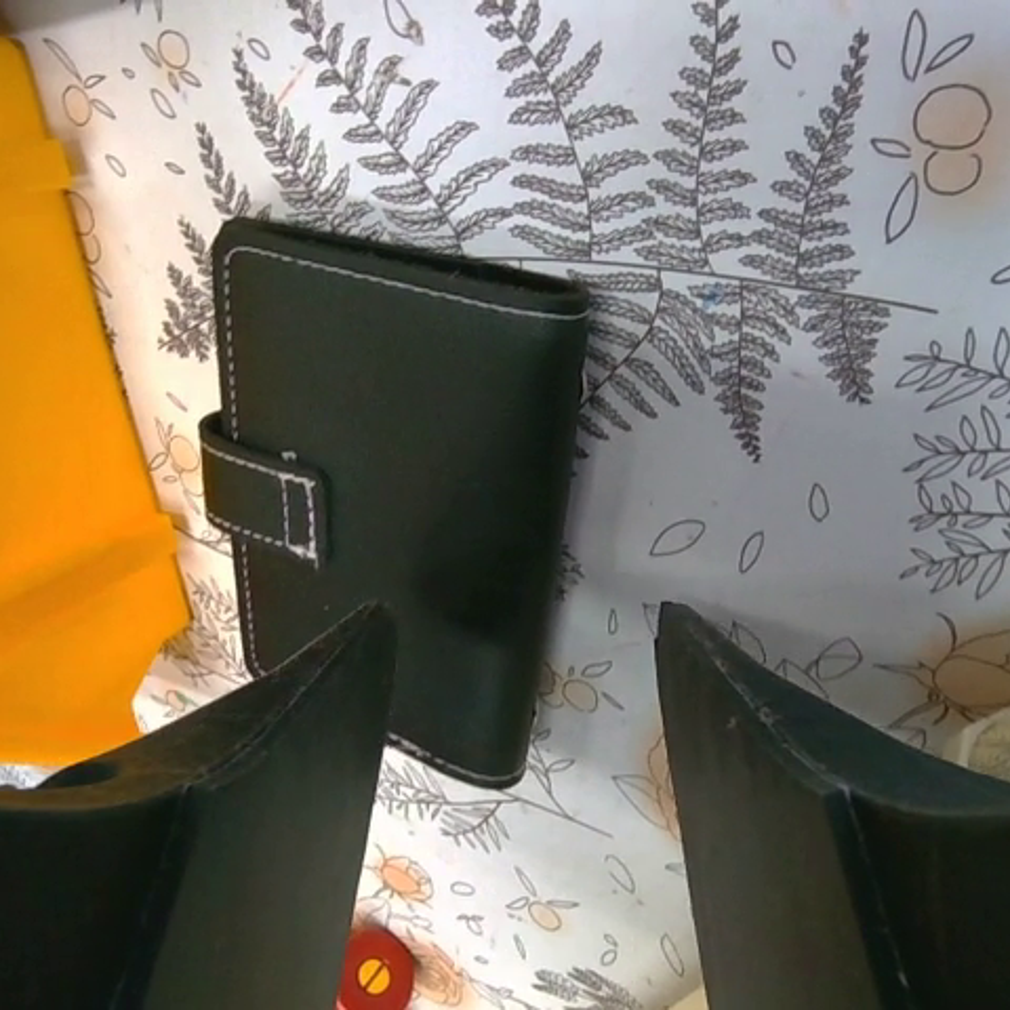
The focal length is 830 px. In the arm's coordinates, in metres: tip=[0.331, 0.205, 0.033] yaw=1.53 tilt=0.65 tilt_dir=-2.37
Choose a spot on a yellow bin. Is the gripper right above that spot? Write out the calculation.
Yellow bin: pixel (17, 579)
Spot straight below the gripper: (538, 608)
Error right in the image ~ -0.112 m
Error up in the image ~ -0.009 m (as if seen from straight overhead; perspective puts the point's pixel above the landing spot)
Image right, in the arm's axes = (cos(yaw), sin(yaw)) = (cos(1.53), sin(1.53)) = (0.041, 0.999)
Image up, in the arm's axes = (-sin(yaw), cos(yaw)) = (-0.999, 0.041)
Move = error right * image right + error up * image up = -0.112 * (0.041, 0.999) + (-0.009) * (-0.999, 0.041) = (0.004, -0.112) m
Goal = tip + move = (0.331, 0.205) + (0.004, -0.112) = (0.335, 0.093) m
Length of the move = sqrt(0.004**2 + (-0.112)**2) = 0.112 m
Lined up (within 0.02 m)? 0.112 >= 0.02, so no
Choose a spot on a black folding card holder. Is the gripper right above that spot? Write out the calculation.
Black folding card holder: pixel (388, 442)
Spot straight below the gripper: (538, 608)
Error right in the image ~ -0.028 m
Error up in the image ~ 0.029 m
Image right, in the arm's axes = (cos(yaw), sin(yaw)) = (cos(1.53), sin(1.53)) = (0.041, 0.999)
Image up, in the arm's axes = (-sin(yaw), cos(yaw)) = (-0.999, 0.041)
Move = error right * image right + error up * image up = -0.028 * (0.041, 0.999) + 0.029 * (-0.999, 0.041) = (-0.030, -0.027) m
Goal = tip + move = (0.331, 0.205) + (-0.030, -0.027) = (0.301, 0.178) m
Length of the move = sqrt((-0.030)**2 + (-0.027)**2) = 0.040 m
Lined up (within 0.02 m)? 0.040 >= 0.02, so no
